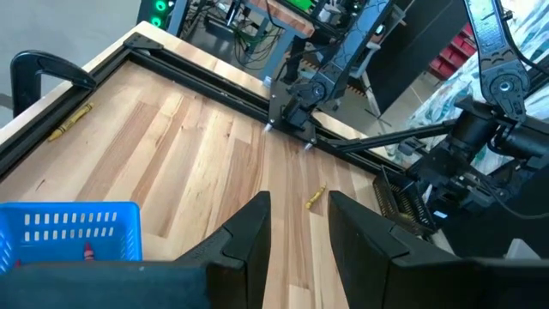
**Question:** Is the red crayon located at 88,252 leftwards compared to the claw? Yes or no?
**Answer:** Yes

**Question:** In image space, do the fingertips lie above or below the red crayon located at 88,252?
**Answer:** Above

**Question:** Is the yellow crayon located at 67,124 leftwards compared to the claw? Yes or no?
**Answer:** Yes

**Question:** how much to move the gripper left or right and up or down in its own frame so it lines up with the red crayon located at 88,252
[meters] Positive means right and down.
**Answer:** -0.209, 0.139

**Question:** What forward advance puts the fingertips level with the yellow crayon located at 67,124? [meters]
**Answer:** 0.271

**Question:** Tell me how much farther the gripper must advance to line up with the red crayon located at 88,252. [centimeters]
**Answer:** 14.1

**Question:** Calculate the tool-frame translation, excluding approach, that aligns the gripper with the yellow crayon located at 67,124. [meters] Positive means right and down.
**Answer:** -0.297, 0.032

